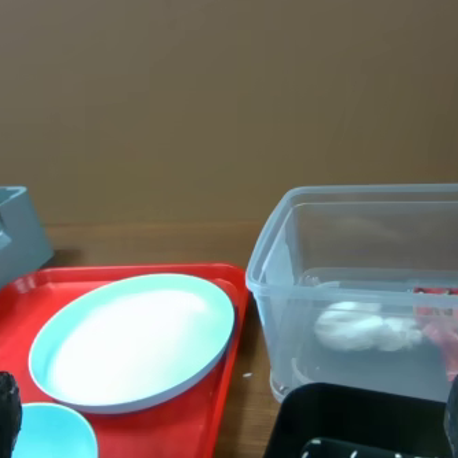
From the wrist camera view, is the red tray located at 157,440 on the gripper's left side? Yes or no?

Yes.

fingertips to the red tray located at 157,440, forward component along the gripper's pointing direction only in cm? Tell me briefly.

14.9cm.

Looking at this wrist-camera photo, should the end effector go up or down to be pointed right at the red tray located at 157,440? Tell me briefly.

Camera frame says down.

